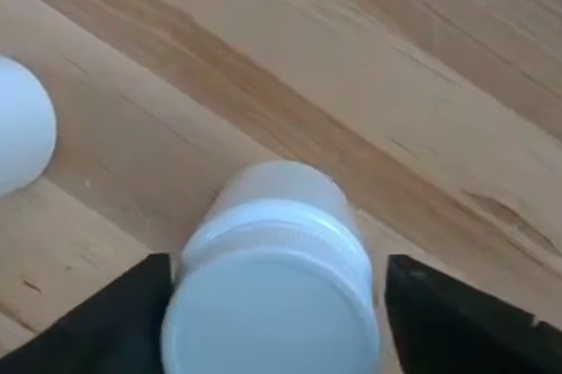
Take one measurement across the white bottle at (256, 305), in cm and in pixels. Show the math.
Real size ≈ 3.1 cm
Edge pixels: (170, 305), (373, 305)
Apparent size = 373 − 170 = 203 px
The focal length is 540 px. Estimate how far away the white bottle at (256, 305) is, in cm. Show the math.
Depth = focal length × real size ÷ apparent size = 540 × 3.1 ÷ 203 = 8.2 cm
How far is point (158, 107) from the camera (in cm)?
15.0
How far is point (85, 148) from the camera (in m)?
0.155
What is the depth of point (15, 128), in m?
0.132
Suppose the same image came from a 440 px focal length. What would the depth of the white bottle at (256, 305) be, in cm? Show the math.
Depth = focal length × real size ÷ apparent size = 440 × 3.1 ÷ 203 = 6.7 cm
